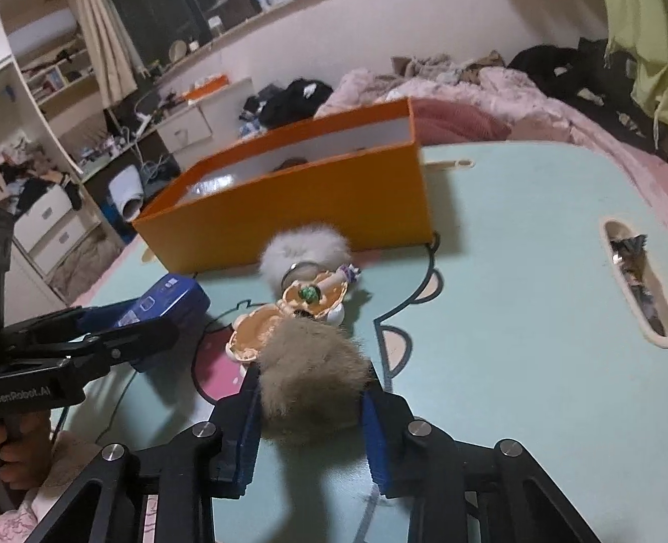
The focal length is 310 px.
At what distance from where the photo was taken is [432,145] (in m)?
0.307

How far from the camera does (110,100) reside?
1.330m

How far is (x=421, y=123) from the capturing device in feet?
1.071

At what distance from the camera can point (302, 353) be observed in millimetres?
99

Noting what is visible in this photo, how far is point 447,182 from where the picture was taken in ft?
0.785

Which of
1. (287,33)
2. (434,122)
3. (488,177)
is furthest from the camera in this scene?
(287,33)

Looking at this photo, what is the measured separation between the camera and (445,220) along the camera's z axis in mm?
203

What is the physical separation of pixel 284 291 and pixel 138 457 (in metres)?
0.112

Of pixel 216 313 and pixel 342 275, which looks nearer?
pixel 342 275

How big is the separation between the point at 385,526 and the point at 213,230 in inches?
8.12

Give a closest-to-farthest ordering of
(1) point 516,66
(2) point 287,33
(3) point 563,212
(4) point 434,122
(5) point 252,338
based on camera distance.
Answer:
(5) point 252,338 → (3) point 563,212 → (4) point 434,122 → (1) point 516,66 → (2) point 287,33

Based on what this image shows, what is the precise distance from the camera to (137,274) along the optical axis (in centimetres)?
31.4

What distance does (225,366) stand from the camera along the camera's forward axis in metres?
0.165

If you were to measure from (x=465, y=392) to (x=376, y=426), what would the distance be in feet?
0.182

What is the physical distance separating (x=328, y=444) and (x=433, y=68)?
4.016 ft

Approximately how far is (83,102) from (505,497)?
2.672 m

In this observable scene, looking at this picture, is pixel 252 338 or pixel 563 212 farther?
pixel 563 212

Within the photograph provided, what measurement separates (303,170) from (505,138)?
1.329 ft

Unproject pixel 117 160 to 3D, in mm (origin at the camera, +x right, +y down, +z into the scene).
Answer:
(-1357, -739, 1529)

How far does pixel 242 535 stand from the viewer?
8.9 centimetres

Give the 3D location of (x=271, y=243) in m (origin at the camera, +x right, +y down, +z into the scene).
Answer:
(-0.039, -0.018, 0.194)

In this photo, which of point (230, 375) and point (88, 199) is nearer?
point (230, 375)

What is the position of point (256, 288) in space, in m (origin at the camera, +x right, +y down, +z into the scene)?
(-0.054, 0.012, 0.212)
